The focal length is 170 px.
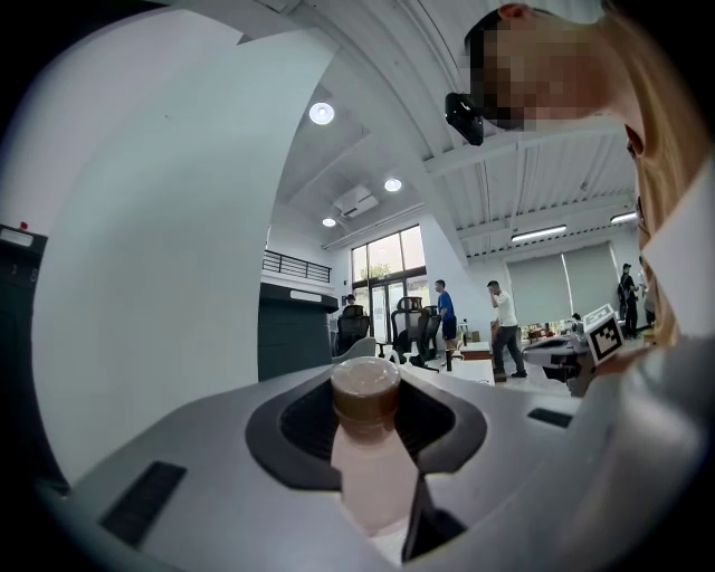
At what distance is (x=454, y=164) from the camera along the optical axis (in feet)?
4.486

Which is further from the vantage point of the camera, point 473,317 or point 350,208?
point 350,208

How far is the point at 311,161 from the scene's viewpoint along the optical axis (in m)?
4.011

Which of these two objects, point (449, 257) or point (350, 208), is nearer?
point (449, 257)

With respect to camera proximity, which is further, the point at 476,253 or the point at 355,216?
the point at 355,216

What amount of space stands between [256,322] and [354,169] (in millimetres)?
5241

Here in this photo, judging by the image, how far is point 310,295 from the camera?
0.513 meters

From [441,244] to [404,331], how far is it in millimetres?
3884

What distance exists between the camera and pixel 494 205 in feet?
6.920

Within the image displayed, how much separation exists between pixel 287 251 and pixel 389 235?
3690 mm

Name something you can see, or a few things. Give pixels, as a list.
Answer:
- bottle [372,463]

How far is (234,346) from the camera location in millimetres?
120

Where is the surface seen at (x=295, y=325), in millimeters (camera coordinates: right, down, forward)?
(-207, 134, 521)

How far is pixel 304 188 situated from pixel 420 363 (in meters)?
5.501

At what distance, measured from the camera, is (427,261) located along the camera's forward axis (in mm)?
4866

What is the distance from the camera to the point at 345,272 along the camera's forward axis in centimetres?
666.4

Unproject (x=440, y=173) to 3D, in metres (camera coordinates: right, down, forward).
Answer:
(0.869, -1.184, 1.513)

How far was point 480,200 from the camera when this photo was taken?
6.850ft
